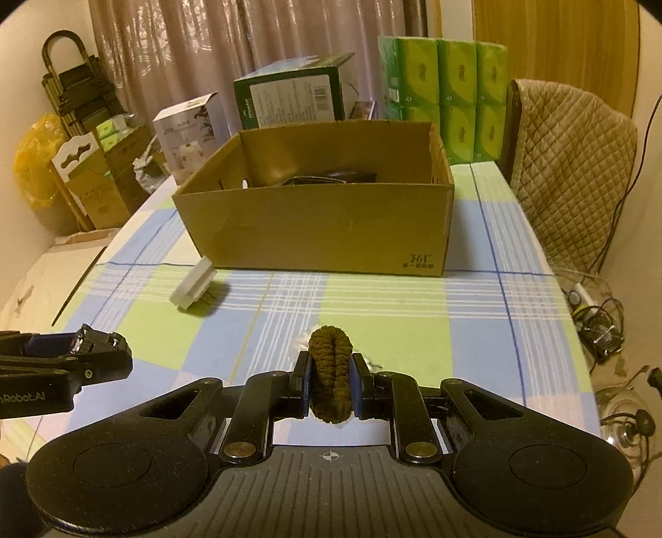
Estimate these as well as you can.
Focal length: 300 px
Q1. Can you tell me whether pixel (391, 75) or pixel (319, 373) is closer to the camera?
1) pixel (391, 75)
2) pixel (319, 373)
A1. 2

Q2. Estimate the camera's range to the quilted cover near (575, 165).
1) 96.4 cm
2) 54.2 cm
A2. 2

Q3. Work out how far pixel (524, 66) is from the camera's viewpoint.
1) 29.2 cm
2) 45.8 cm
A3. 2

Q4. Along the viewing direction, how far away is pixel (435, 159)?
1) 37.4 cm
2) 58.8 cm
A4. 1

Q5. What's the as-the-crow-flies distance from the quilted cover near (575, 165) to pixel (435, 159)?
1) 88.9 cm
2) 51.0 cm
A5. 2

